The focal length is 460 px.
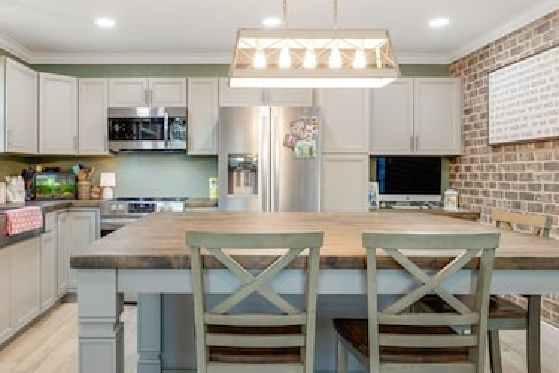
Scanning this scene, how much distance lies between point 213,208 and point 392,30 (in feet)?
7.79

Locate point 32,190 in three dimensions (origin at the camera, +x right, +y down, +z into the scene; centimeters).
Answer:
(-258, 4, 460)

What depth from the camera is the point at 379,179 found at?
513cm

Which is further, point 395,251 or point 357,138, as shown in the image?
point 357,138

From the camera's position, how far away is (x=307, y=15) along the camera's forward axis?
3808 mm

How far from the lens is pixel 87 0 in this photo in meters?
3.30

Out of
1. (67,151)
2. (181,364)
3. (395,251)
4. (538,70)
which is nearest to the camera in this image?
(395,251)

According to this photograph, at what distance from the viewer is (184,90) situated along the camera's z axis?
4.74m

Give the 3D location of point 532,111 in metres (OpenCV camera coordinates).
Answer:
(1.96, -0.59, 3.73)

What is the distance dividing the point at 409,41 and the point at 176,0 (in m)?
2.39

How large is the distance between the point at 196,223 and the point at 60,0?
7.13 ft

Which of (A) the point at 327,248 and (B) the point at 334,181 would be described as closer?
(A) the point at 327,248

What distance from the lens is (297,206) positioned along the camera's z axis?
4.35 m

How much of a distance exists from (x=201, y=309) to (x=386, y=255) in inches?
25.0

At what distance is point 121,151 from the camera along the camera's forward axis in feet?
15.8

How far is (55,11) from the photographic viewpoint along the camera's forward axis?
11.5 ft

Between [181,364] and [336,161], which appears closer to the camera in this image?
[181,364]

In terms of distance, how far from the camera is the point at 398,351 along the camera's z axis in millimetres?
1673

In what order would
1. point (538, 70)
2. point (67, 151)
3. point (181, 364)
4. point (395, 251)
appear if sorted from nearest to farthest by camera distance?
point (395, 251) → point (181, 364) → point (538, 70) → point (67, 151)

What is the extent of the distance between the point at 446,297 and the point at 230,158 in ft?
10.2

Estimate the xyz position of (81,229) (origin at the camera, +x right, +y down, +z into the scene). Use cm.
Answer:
(-193, 41, 433)

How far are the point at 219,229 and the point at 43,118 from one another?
317 centimetres

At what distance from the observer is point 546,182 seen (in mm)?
3630
